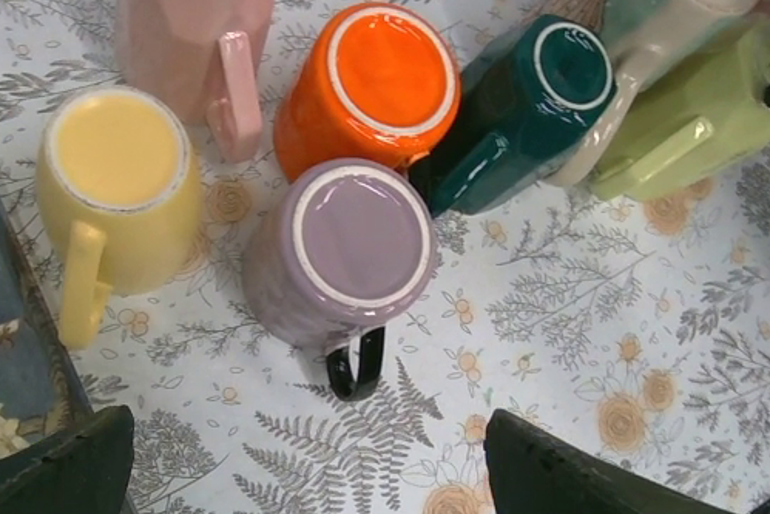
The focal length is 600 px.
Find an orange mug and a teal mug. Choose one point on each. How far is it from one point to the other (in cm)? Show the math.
Orange mug: pixel (372, 85), depth ≈ 30.3 cm
Teal mug: pixel (528, 99), depth ≈ 30.0 cm
Offset across the image ≈ 7.8 cm
Depth offset = 30.3 - 30.0 = 0.3 cm
Distance = √(offset across the image² + depth offset²) = √(7.8² + 0.3²) = 7.8 cm
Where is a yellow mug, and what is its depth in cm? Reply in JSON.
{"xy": [118, 172], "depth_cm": 24.3}
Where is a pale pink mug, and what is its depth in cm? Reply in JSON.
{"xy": [172, 31], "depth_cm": 28.0}
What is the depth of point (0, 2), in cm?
33.7
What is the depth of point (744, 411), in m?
0.45
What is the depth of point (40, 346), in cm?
31.8
